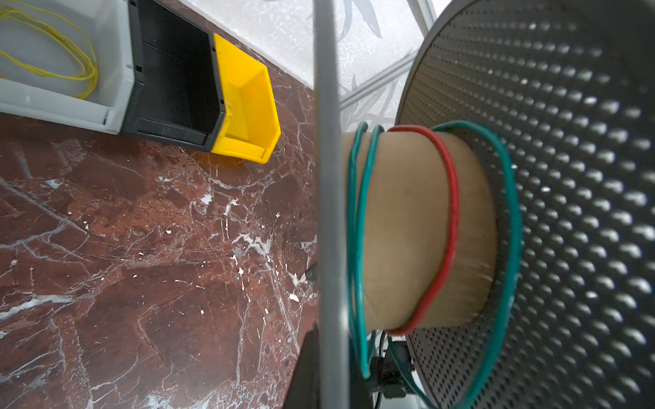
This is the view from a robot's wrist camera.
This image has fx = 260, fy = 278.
<question>Is the surface at column 603, row 105 set back farther from the camera than the surface at column 234, row 404? Yes or no?</question>
<answer>No</answer>
<question>For the log: distance between the surface at column 171, row 234 and the surface at column 201, row 117 (centimetres)?</question>
<answer>That's roughly 17.8 cm.</answer>
<question>Identify whichever of the surface at column 128, row 174 and the surface at column 214, row 95 lies farther from the camera.</question>
<answer>the surface at column 214, row 95</answer>
<question>What is the distance between the camera and the surface at column 310, row 289 (centimetres)?</question>
<answer>About 57.1 cm from the camera.</answer>
<question>how far is it the surface at column 234, row 404 to the surface at column 128, row 174
In centimetres, please.</question>
<answer>They're about 32.6 cm apart.</answer>
<question>Report the depth value at the surface at column 171, row 234. In centimetres, please.</question>
<answer>Roughly 36.6 cm.</answer>
<question>what is distance of the surface at column 201, row 117 to the camera
In centimetres, please.</question>
<answer>The depth is 41.8 cm.</answer>
<question>How far is the surface at column 603, row 105 away from the surface at column 214, row 95 (centimetres)?</question>
<answer>~43.8 cm</answer>
